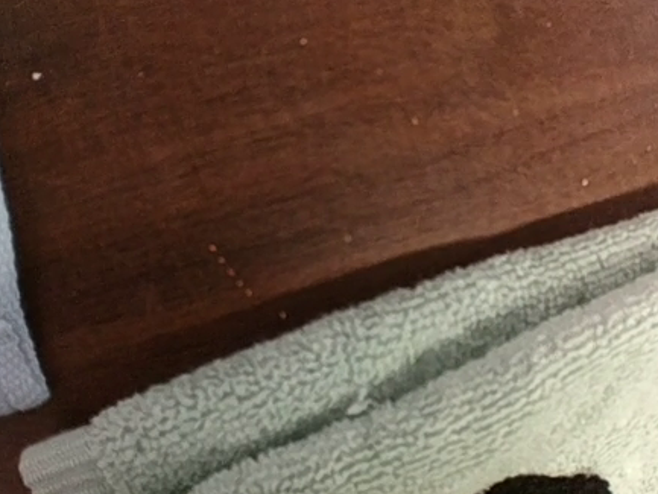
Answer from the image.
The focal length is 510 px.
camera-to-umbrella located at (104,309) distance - Not in frame
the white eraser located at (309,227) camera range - White eraser not visible
